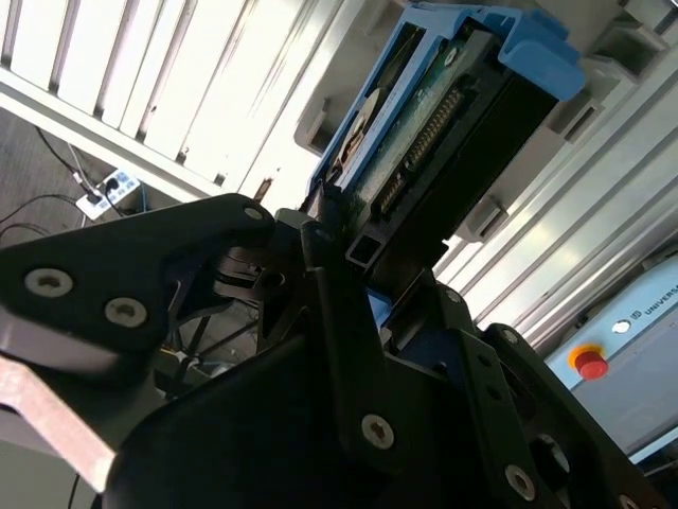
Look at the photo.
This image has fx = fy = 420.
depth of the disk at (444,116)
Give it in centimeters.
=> Around 10.9 cm
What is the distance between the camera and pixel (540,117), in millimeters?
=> Around 103 mm
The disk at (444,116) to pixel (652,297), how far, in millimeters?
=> Around 418 mm
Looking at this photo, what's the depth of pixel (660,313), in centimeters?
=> Around 41.6 cm
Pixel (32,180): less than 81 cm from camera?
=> No
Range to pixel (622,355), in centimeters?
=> Around 45.1 cm
